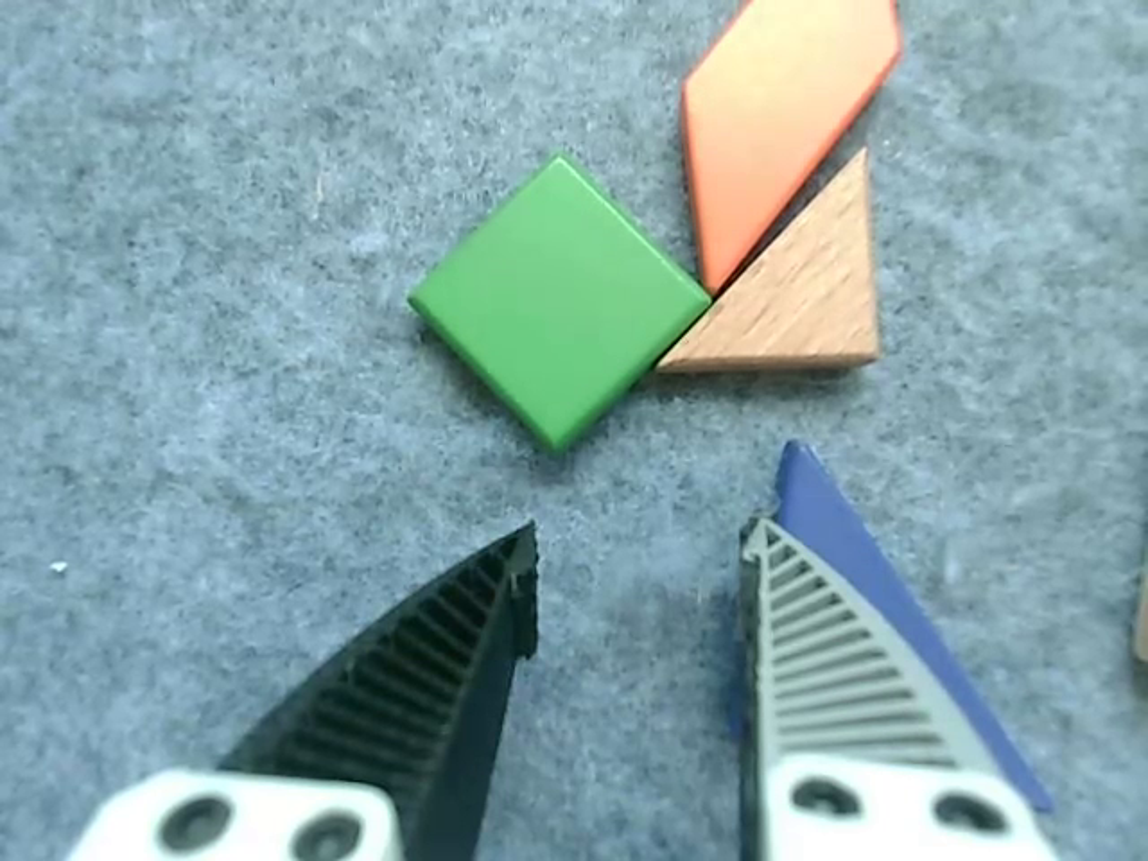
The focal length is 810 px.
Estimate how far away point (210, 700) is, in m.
0.133
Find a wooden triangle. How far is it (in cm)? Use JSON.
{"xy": [799, 296], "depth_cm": 12.7}
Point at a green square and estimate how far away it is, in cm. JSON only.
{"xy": [560, 300], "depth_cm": 12.8}
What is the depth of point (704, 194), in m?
0.130
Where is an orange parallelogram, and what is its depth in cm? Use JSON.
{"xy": [784, 99], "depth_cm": 12.9}
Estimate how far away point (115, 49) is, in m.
0.145
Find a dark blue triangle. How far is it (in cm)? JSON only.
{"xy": [881, 576], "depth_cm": 12.3}
